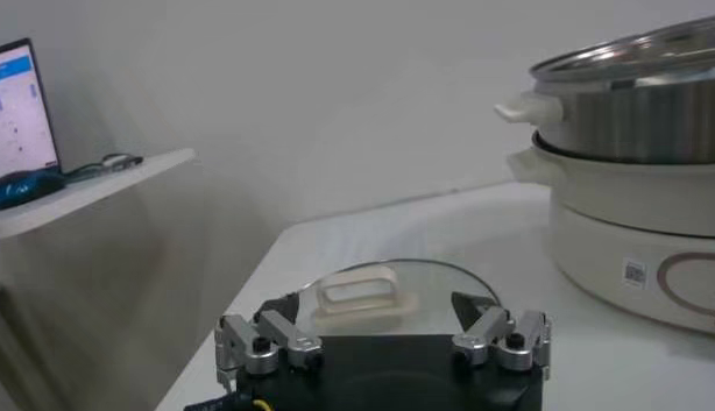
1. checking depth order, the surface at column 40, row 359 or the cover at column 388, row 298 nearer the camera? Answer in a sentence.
Of the surface at column 40, row 359 and the cover at column 388, row 298, the shallower in depth is the cover at column 388, row 298.
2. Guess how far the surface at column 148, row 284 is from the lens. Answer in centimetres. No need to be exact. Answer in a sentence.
The surface at column 148, row 284 has a depth from the camera of 89 cm.
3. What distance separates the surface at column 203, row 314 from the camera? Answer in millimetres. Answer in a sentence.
From the lens, the surface at column 203, row 314 is about 900 mm away.
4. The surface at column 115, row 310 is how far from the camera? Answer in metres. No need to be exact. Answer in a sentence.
Along the camera's viewing axis, the surface at column 115, row 310 is 0.92 m out.
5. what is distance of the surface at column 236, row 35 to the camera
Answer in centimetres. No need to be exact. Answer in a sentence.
In camera coordinates, the surface at column 236, row 35 has a depth of 69 cm.
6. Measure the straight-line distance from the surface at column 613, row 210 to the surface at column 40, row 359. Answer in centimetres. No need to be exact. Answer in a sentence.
The direct distance between the surface at column 613, row 210 and the surface at column 40, row 359 works out to 133 cm.
